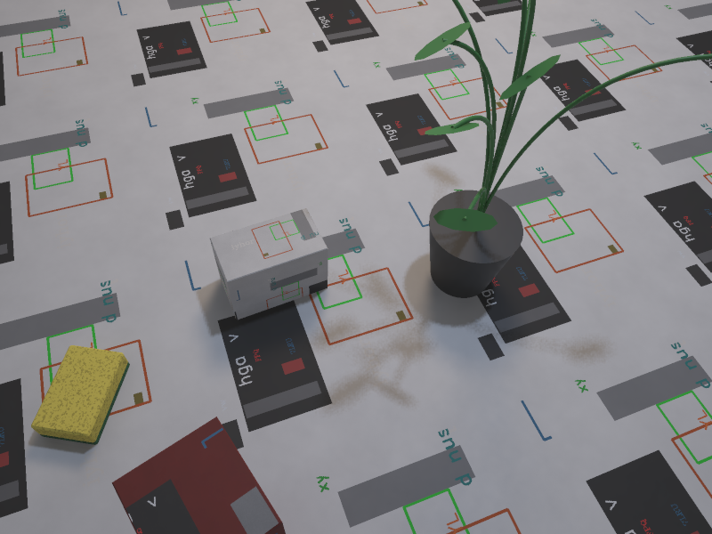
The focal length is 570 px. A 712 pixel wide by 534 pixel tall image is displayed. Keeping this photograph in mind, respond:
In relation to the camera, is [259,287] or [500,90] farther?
[500,90]

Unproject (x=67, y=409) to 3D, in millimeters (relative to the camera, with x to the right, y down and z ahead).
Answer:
(-282, 140, 559)

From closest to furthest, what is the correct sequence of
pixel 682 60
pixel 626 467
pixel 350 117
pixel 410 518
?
pixel 682 60 < pixel 410 518 < pixel 626 467 < pixel 350 117

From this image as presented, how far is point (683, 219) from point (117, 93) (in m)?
0.84

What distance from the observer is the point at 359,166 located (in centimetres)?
80.6

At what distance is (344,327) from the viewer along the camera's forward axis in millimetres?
657

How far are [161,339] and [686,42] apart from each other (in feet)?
3.34

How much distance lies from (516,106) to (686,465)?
15.95 inches

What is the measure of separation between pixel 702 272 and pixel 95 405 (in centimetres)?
72.6

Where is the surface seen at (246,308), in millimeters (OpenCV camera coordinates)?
(-123, 47, 644)

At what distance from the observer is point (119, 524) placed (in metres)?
0.53

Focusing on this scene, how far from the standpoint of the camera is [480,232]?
625 millimetres

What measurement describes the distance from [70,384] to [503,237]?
47.4cm

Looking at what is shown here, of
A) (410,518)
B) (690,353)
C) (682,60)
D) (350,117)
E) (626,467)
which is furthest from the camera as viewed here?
(350,117)

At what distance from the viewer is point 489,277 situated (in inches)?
25.33

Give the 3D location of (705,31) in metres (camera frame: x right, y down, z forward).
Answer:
(0.638, -0.430, 1.044)

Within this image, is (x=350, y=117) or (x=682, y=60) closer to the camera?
(x=682, y=60)

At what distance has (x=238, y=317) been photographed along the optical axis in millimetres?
651

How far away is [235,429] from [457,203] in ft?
1.13

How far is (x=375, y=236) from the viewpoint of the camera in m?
0.73

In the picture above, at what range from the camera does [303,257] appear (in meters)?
0.61

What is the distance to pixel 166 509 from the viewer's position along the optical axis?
336mm

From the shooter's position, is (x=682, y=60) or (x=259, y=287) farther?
(x=259, y=287)
